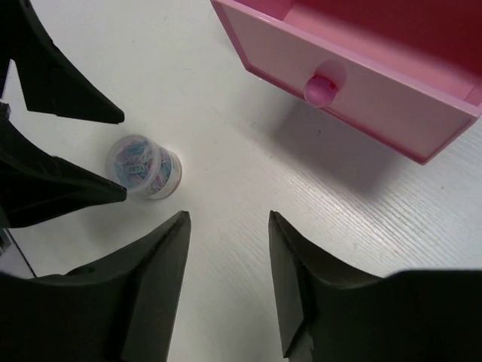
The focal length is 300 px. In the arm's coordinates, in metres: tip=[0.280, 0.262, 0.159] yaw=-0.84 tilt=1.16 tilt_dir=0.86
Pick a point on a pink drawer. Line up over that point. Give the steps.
Pink drawer: pixel (399, 64)
Where the gripper would land: (278, 239)
Gap right in the picture ≈ 0.103 m
Gap up in the picture ≈ 0.112 m
Picture right, in the arm's axes = (cos(yaw), sin(yaw)) = (cos(-0.84), sin(-0.84)) = (0.667, -0.745)
Picture up, in the arm's axes = (-sin(yaw), cos(yaw)) = (0.745, 0.667)
Move = gap right × picture right + gap up × picture up = 0.103 × (0.667, -0.745) + 0.112 × (0.745, 0.667) = (0.152, -0.002) m
Target = tip + move = (0.280, 0.262) + (0.152, -0.002) = (0.432, 0.260) m
Length of the move = √(0.152² + (-0.002)²) = 0.152 m
Already lined up (within 0.02 m)? 0.152 ≥ 0.02, so no
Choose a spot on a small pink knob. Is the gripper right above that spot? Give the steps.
Small pink knob: pixel (320, 90)
Where the gripper would land: (278, 239)
Gap right in the picture ≈ 0.049 m
Gap up in the picture ≈ 0.076 m
Picture right, in the arm's axes = (cos(yaw), sin(yaw)) = (cos(-0.84), sin(-0.84)) = (0.667, -0.745)
Picture up, in the arm's axes = (-sin(yaw), cos(yaw)) = (0.745, 0.667)
Move = gap right × picture right + gap up × picture up = 0.049 × (0.667, -0.745) + 0.076 × (0.745, 0.667) = (0.089, 0.014) m
Target = tip + move = (0.280, 0.262) + (0.089, 0.014) = (0.369, 0.276) m
Length of the move = √(0.089² + 0.014²) = 0.090 m
Lined up (within 0.02 m)? 0.090 ≥ 0.02, so no
